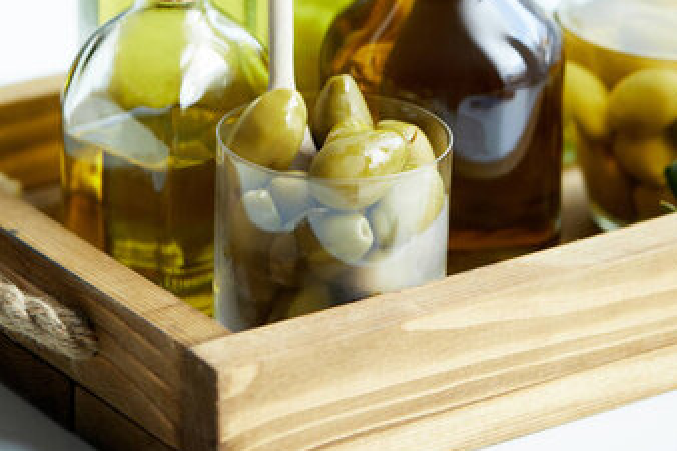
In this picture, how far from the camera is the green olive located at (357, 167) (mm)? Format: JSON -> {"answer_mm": 933}
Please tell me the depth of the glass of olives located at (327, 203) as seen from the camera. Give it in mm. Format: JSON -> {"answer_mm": 934}
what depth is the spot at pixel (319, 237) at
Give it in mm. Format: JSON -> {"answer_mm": 941}
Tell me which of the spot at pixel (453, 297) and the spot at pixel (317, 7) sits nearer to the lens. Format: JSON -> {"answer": "spot at pixel (453, 297)"}
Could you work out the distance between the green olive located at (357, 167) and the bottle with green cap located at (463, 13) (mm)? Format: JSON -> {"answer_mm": 117}
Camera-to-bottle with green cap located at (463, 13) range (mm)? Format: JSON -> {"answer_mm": 1030}
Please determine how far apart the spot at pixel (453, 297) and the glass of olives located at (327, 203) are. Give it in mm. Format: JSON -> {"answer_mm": 58}
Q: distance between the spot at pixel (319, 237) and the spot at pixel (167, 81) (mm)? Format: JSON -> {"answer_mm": 103}
